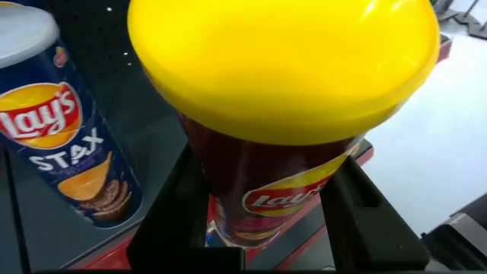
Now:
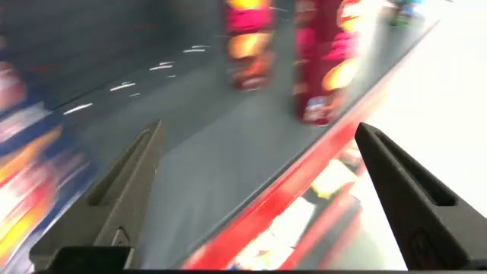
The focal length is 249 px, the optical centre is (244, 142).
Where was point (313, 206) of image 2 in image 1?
hidden
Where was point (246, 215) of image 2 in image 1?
hidden
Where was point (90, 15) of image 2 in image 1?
out of view
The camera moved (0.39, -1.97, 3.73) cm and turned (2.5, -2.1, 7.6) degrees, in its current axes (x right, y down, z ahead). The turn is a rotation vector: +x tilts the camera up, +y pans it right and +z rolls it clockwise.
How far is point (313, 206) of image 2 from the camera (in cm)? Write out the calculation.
Match in image 1: hidden, so can't triangulate
Depth ~ 70.3 cm
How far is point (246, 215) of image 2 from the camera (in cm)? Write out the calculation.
Match in image 1: hidden, so can't triangulate
Depth ~ 27.2 cm
